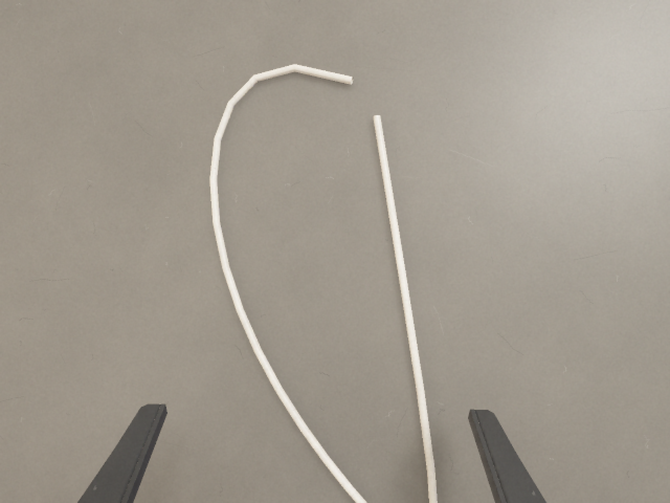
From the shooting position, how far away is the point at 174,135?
21.0cm

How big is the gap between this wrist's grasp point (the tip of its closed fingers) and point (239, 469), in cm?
6.9

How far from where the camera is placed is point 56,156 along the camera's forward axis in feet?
0.72

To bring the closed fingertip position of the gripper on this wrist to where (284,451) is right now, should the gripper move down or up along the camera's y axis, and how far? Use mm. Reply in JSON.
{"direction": "down", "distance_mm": 31}

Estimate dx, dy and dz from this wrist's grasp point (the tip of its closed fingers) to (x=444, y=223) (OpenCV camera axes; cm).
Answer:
(4.8, -6.1, 3.9)

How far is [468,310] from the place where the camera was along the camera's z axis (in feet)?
0.59

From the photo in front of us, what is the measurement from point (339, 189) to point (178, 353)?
98 mm

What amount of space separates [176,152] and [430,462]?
0.17 metres

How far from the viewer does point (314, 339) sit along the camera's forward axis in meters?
0.19

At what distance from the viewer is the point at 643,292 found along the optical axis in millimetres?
171

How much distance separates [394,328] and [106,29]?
0.625 ft

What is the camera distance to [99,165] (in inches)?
8.47

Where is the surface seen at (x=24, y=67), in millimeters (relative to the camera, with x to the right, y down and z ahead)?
(-150, -89, 227)

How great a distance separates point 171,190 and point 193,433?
0.10 metres

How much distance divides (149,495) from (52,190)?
0.468 ft

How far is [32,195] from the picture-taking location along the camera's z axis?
0.722ft

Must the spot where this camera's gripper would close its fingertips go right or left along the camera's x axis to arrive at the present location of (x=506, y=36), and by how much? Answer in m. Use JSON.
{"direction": "right", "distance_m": 0.073}

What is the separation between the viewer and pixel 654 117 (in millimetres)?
175

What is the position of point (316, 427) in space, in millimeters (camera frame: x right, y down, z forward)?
(-7, 70, 188)

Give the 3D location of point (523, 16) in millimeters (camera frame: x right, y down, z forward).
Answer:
(75, -93, 187)

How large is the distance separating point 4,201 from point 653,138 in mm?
279

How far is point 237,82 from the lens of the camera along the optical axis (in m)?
0.21
